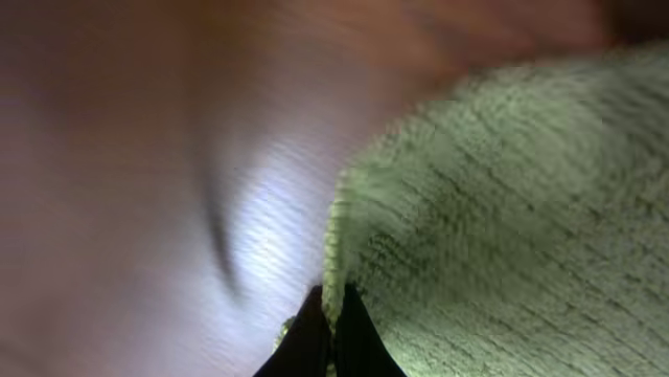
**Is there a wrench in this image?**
no

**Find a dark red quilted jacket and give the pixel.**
can't see any dark red quilted jacket

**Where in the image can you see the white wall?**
not in the image

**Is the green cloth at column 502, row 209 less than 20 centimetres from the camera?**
yes

